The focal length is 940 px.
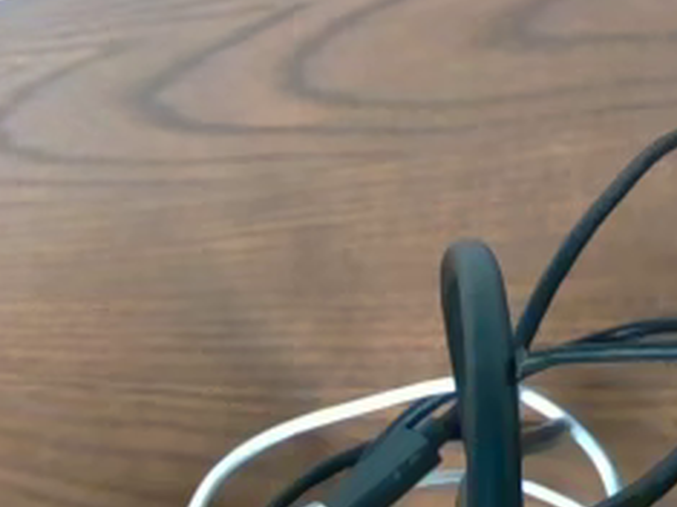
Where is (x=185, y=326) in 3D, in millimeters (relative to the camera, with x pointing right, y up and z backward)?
(-62, -31, -402)

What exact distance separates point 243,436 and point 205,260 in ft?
0.291

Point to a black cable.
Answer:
(479, 410)

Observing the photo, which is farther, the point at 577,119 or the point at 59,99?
the point at 59,99

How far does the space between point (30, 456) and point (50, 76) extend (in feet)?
0.748

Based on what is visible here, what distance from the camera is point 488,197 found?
35.1cm

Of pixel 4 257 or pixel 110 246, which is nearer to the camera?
pixel 110 246

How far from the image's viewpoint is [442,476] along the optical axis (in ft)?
0.994

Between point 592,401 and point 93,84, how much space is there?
13.32 inches

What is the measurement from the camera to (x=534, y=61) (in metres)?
0.371

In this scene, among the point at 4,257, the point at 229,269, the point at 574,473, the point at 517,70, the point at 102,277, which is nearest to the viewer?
the point at 574,473

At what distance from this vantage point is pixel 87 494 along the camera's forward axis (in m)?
0.386

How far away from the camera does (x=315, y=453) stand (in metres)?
0.337

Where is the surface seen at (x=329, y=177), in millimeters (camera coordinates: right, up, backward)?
(-2, 31, -399)

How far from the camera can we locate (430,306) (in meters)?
0.341

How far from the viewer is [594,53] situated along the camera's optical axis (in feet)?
1.171

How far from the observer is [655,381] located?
0.925 ft

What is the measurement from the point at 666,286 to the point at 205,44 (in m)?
0.281
